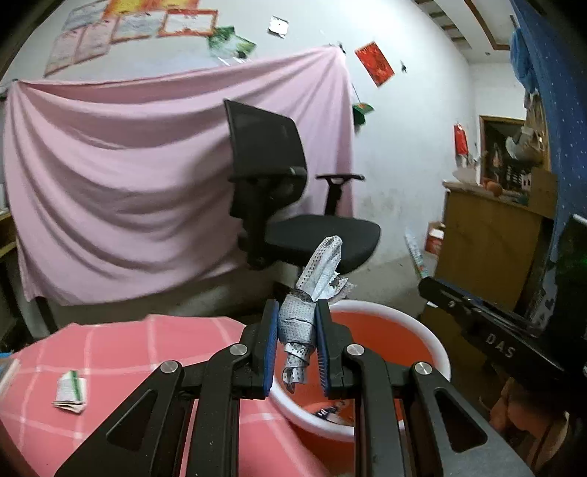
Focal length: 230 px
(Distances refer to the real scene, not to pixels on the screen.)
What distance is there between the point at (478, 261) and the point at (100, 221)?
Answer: 145.7 centimetres
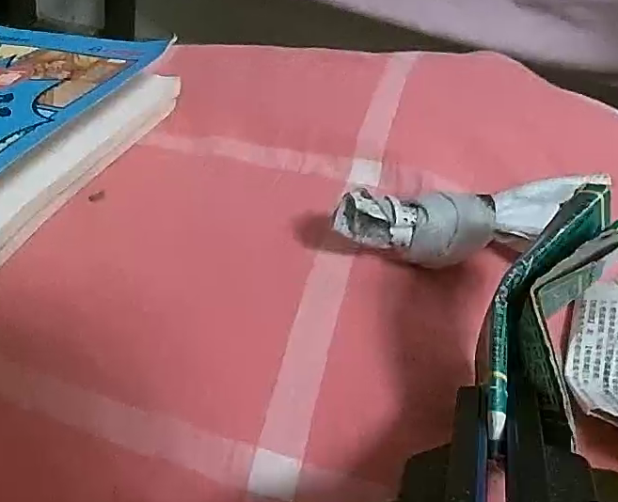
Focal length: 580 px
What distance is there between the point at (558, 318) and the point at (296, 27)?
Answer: 95.3 centimetres
